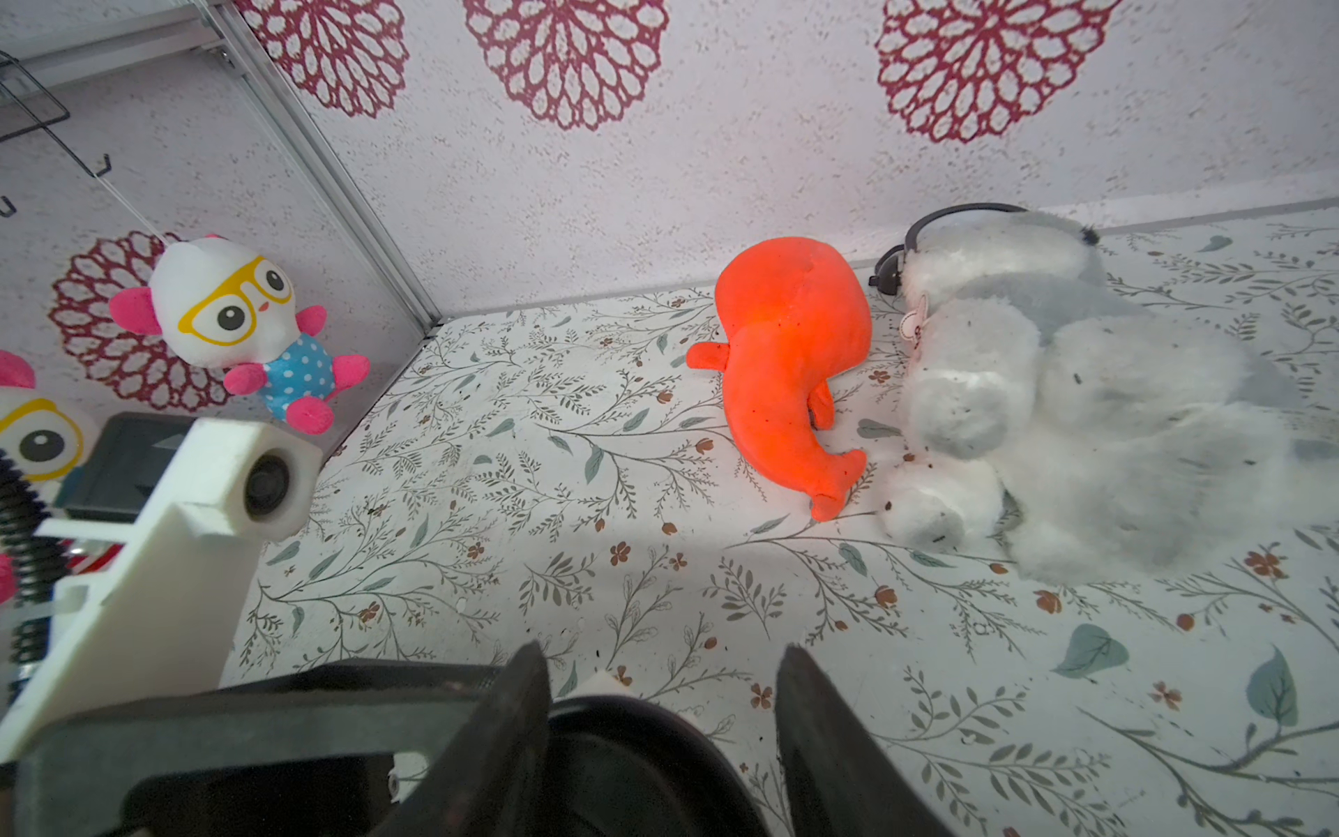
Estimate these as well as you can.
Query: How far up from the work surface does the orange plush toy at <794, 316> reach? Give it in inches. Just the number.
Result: 3.9
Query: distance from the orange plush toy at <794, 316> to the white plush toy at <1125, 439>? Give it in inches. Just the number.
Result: 7.4
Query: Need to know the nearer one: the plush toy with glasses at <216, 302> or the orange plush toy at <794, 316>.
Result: orange plush toy
